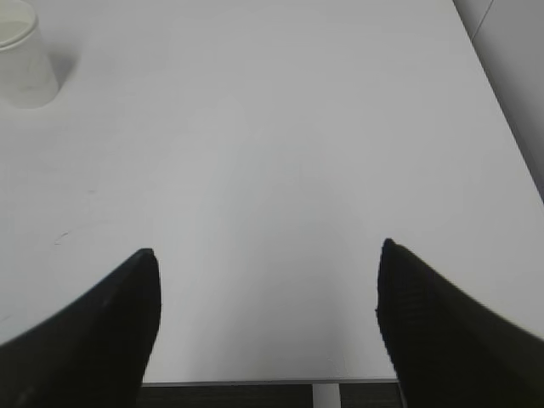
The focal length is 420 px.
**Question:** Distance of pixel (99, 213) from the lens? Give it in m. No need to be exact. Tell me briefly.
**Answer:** About 0.38 m.

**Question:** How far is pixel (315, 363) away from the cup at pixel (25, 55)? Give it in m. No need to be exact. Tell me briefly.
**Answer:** roughly 0.38 m

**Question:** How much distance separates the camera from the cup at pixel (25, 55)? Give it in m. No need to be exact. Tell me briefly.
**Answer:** The cup at pixel (25, 55) sits about 0.40 m away.

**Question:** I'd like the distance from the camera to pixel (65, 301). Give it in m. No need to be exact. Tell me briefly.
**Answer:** Roughly 0.34 m.

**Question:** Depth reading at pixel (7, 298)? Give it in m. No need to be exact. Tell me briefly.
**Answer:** I'd say 0.33 m.

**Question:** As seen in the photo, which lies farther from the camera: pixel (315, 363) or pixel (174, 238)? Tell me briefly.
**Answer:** Pixel (174, 238) is farther.

